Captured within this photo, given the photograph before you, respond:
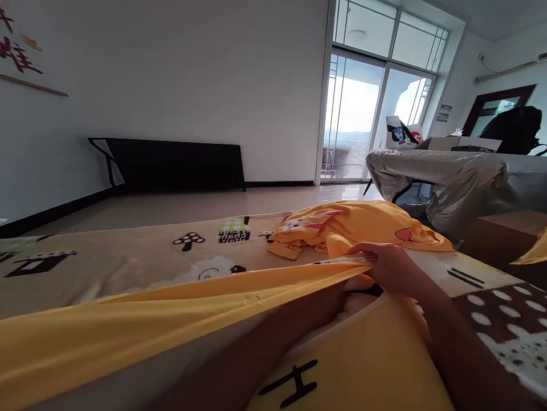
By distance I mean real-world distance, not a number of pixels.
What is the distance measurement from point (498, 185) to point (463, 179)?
0.458ft

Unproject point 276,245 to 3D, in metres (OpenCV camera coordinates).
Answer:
(0.013, 0.163, 0.583)

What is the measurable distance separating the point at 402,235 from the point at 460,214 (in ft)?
2.230

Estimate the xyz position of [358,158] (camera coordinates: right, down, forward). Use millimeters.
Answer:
(2094, -1566, 4215)

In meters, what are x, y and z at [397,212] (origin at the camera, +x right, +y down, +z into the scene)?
(0.420, 0.032, 0.543)

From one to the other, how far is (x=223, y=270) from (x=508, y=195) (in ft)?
4.040

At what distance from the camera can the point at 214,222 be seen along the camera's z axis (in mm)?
822

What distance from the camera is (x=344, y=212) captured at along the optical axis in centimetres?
53.4

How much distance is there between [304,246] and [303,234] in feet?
0.203

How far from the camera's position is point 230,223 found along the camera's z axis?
813 mm

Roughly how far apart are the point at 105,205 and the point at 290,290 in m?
2.377

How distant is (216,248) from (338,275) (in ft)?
1.575

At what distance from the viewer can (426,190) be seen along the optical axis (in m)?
1.776

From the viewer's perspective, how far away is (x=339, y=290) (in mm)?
246

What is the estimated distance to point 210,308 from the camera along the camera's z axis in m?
0.221

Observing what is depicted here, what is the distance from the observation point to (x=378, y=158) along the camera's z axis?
129.9 cm

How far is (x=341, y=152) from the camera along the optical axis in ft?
9.238

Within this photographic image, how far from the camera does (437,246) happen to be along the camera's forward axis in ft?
1.553
